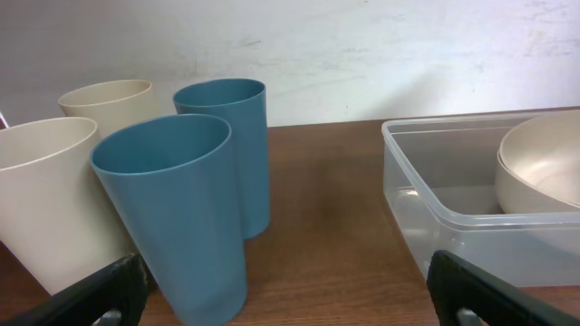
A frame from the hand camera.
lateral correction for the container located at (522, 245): right
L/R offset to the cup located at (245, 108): left 42 mm
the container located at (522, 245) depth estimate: 231 mm
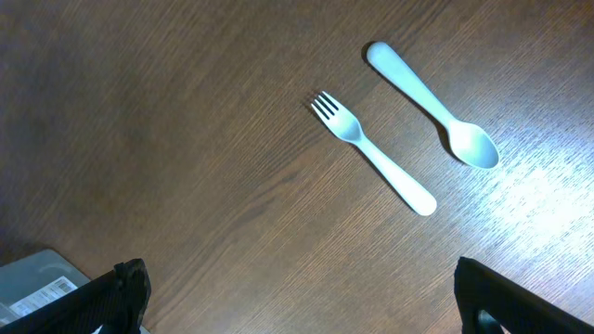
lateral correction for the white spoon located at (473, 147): right
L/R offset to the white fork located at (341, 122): right 44 mm
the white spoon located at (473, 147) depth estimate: 283 mm
